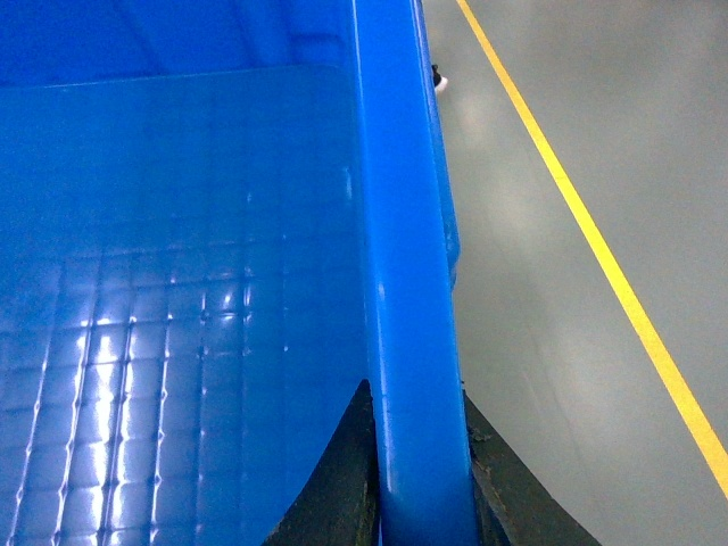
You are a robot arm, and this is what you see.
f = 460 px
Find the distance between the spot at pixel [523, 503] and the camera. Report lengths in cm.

Approx. 6.5cm.

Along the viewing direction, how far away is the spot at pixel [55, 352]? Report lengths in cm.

Approx. 24.5cm.

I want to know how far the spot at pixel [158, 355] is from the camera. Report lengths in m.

Approx. 0.241m.

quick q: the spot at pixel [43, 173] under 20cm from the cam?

Nope.

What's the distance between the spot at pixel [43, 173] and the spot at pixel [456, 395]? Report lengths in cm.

Approx. 30.3cm.

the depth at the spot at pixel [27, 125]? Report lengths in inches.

Approx. 11.1in.

